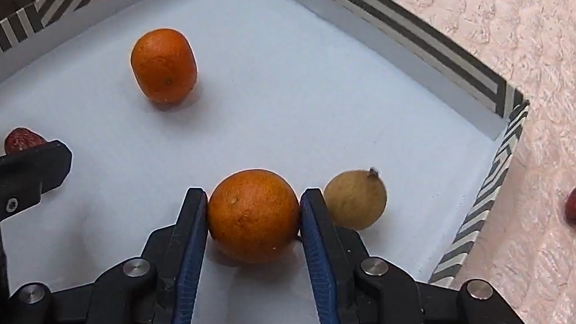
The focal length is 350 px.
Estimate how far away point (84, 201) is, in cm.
13.4
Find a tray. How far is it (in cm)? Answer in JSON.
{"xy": [319, 79], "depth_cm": 18.1}
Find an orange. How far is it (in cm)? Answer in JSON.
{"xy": [163, 64], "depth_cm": 14.6}
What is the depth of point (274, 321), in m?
0.11
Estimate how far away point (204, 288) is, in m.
0.12
